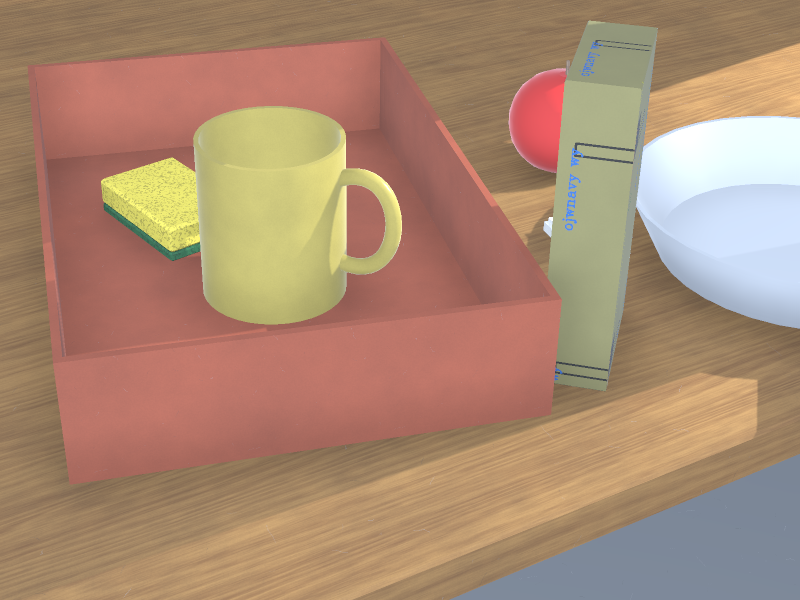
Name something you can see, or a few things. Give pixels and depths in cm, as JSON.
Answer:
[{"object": "mug", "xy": [280, 214], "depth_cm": 79.3}, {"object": "sponge", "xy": [157, 206], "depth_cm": 90.5}]

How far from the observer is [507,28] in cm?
126.4

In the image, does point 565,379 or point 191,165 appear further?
point 191,165

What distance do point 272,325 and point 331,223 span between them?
7.2 centimetres

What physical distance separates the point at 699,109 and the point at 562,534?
521mm

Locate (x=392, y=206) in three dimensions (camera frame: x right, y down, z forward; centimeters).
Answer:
(-0.4, -5.5, 81.2)

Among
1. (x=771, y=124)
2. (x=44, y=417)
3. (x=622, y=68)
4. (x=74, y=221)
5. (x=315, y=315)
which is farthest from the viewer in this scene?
(x=771, y=124)

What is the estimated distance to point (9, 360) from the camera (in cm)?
80.0

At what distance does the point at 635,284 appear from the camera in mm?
885

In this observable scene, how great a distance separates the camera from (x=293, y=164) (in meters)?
0.870

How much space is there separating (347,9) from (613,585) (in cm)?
102.2

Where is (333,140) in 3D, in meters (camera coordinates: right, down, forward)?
(-0.040, -0.096, 0.839)

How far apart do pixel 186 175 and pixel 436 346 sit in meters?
0.297

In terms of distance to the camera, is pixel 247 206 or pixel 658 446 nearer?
pixel 658 446

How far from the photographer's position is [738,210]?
0.964 metres

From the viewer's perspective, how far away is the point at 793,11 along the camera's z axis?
1.316 metres

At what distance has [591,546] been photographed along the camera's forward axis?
6.707 feet

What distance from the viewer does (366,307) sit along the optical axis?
850mm
